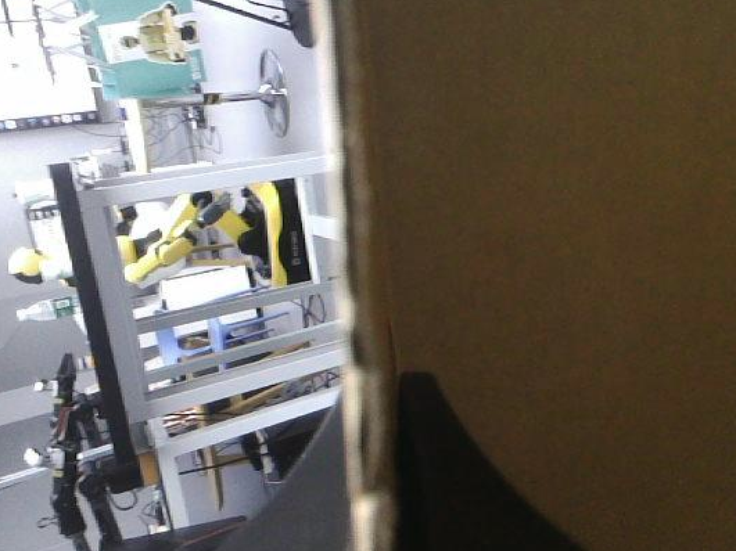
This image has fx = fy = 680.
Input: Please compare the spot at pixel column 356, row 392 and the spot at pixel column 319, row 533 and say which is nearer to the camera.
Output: the spot at pixel column 319, row 533
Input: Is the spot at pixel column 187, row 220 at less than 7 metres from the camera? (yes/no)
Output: yes
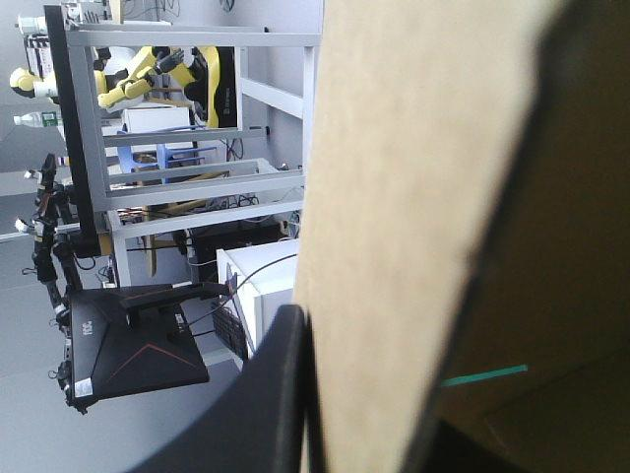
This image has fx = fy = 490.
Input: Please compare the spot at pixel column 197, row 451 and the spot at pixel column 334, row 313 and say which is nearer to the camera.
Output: the spot at pixel column 197, row 451
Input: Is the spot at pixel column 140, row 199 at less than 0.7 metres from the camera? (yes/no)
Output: no
